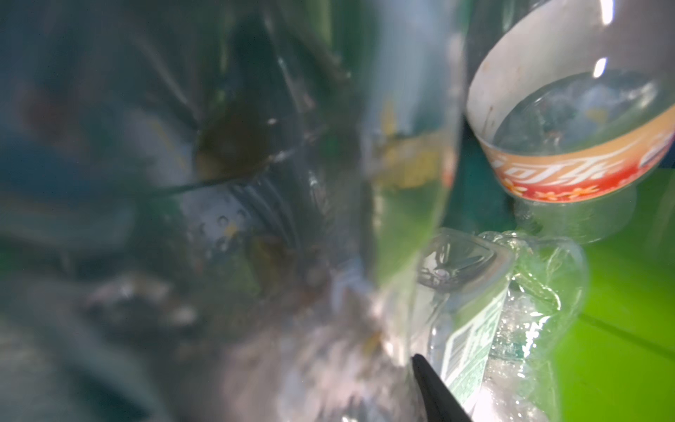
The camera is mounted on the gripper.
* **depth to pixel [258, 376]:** 3.3 inches
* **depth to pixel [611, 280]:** 6.1 inches
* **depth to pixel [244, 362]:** 3.7 inches
